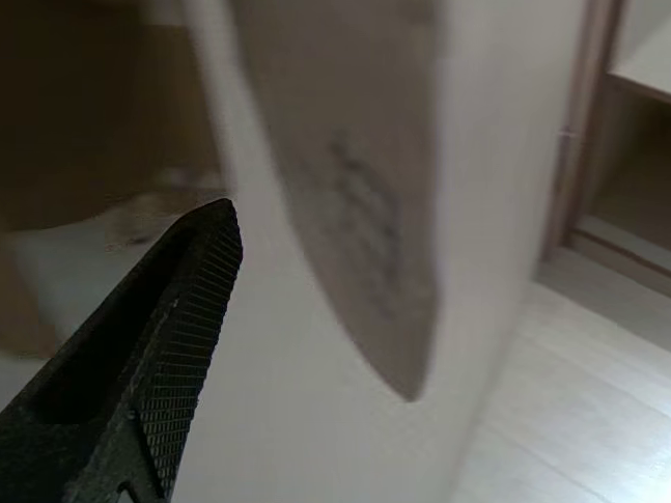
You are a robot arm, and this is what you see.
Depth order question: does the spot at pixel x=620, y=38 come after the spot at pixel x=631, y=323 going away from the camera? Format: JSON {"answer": false}
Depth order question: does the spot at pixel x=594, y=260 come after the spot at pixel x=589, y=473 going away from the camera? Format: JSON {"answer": true}
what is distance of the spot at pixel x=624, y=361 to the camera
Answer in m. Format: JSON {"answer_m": 1.130}
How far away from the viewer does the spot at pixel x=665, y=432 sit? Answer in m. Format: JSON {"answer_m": 1.040}
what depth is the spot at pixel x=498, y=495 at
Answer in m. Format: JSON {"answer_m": 0.992}
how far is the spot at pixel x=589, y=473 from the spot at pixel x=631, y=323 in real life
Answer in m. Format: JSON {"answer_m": 0.306}
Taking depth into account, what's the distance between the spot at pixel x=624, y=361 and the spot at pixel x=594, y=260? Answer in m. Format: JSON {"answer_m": 0.225}
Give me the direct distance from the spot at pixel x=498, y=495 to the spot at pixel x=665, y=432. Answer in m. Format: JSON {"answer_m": 0.301}
